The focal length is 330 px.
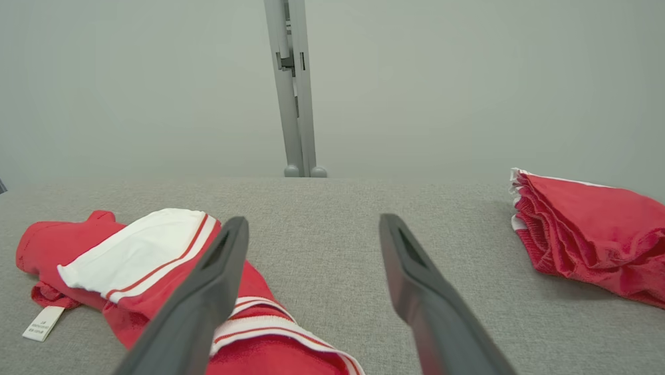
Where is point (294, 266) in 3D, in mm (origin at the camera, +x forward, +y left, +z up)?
(316, 37, -78)

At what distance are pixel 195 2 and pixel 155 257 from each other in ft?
1.98

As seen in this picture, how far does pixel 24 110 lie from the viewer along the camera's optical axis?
82.7 centimetres

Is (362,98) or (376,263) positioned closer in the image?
(376,263)

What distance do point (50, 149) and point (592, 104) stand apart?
1340mm

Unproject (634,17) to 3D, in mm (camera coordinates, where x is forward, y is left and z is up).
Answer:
(593, -517, 291)

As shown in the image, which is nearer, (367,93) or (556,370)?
(556,370)

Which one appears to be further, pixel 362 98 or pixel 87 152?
pixel 87 152

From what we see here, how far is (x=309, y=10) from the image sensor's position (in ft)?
2.10

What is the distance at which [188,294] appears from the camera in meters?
0.07

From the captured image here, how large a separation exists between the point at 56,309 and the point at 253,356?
0.22 metres

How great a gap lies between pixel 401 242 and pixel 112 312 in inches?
8.71

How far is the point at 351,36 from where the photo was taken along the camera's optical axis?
2.146 ft

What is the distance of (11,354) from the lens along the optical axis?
0.792 feet

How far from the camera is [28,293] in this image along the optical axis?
29.6 centimetres

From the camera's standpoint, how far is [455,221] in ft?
1.24

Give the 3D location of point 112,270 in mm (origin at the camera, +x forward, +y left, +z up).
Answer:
(257, 184, -69)

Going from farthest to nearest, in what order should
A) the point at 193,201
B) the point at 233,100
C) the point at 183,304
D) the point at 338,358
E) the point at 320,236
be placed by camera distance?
the point at 233,100
the point at 193,201
the point at 320,236
the point at 338,358
the point at 183,304

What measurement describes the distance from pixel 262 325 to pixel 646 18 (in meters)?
0.80

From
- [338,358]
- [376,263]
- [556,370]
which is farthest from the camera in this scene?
[376,263]

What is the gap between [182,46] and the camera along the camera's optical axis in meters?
0.71

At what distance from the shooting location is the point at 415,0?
61.3cm

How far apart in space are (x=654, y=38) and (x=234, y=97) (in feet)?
2.64
